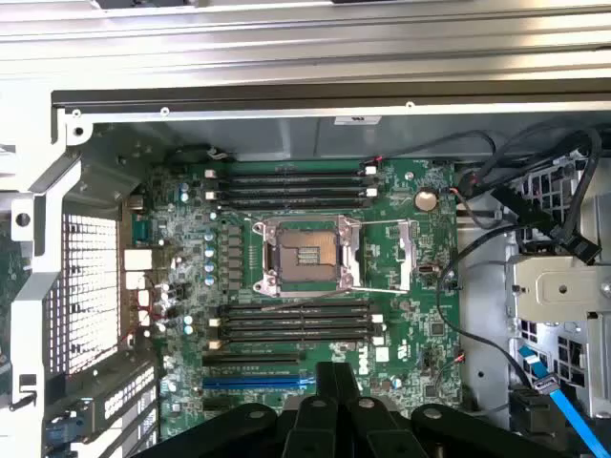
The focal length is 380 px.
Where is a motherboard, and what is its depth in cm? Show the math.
Location: (291, 266)
Edge pixels: (151, 302), (436, 281)
Size in the image = sqrt((436 - 151)^2 + (302 - 281)^2) = 286 px
Real size ≈ 27.1 cm
Distance = focal length * real size / size in the image = 380 * 27.1 / 286 = 36.0 cm
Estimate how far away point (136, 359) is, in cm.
33.2
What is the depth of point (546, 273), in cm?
27.5
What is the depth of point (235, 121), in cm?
24.8
